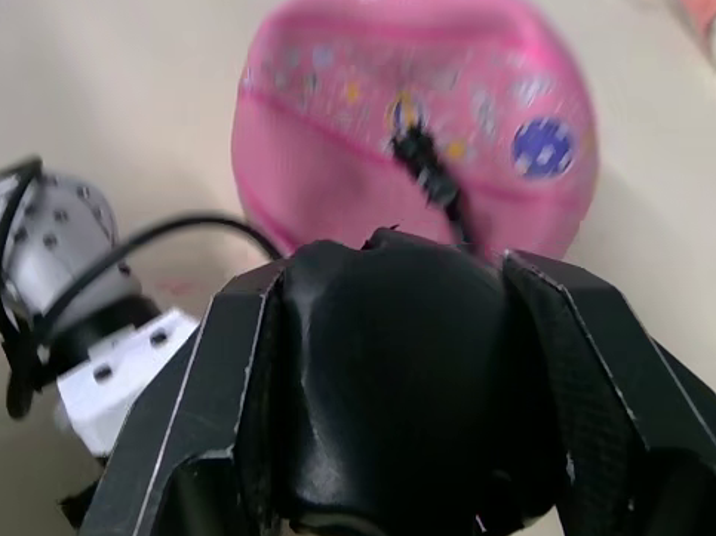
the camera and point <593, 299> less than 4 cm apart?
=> no
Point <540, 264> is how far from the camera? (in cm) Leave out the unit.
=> 8.6
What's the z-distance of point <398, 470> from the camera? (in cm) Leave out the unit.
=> 6.8
